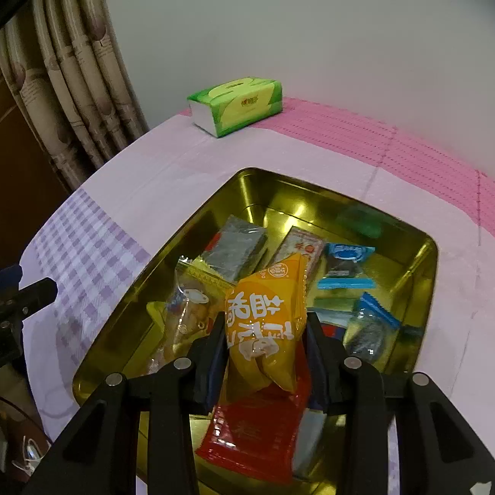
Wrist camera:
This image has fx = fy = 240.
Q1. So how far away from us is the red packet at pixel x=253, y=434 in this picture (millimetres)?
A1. Around 104 millimetres.

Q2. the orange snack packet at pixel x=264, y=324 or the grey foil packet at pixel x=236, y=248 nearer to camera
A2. The orange snack packet.

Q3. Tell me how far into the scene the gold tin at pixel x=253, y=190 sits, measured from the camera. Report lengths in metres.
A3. Around 0.208 metres.

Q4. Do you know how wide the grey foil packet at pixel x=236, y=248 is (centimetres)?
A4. Around 4.0 centimetres.

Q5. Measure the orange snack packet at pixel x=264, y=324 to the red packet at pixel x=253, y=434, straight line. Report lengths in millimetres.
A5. Around 73 millimetres.

